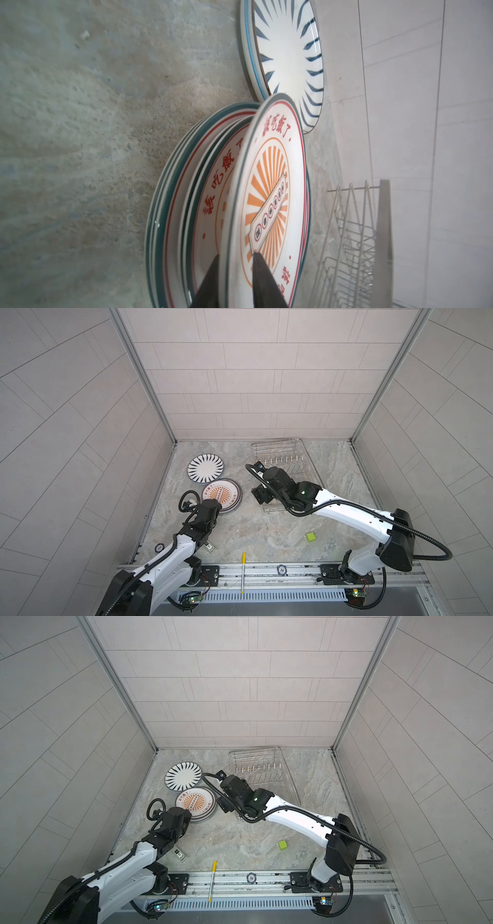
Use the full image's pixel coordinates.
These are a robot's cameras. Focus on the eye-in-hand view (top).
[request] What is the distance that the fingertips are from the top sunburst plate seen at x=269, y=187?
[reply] ~6.3 centimeters
